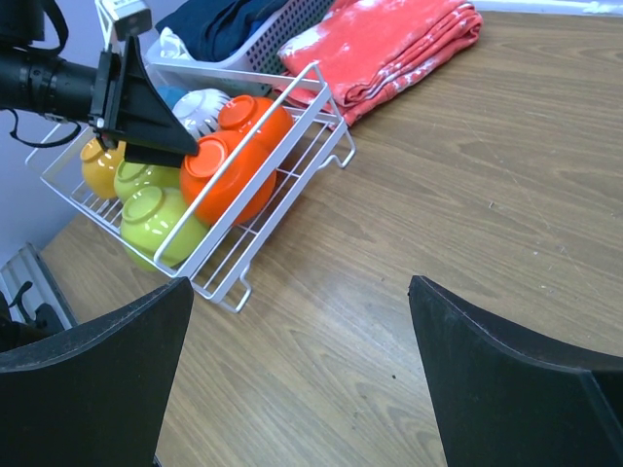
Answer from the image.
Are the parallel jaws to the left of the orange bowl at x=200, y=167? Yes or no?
No
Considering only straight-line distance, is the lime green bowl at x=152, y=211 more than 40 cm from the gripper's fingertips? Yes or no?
No
